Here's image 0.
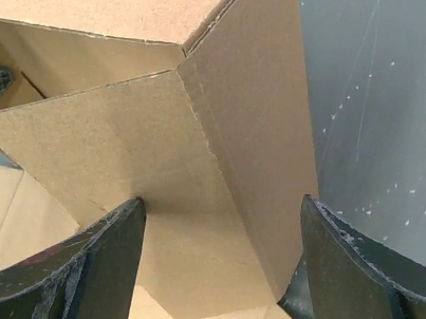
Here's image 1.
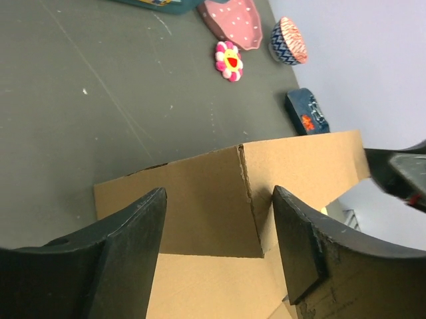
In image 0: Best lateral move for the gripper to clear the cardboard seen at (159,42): right.
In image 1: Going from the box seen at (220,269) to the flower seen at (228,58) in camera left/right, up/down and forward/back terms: 2 centimeters to the right, 32 centimeters up and 11 centimeters forward.
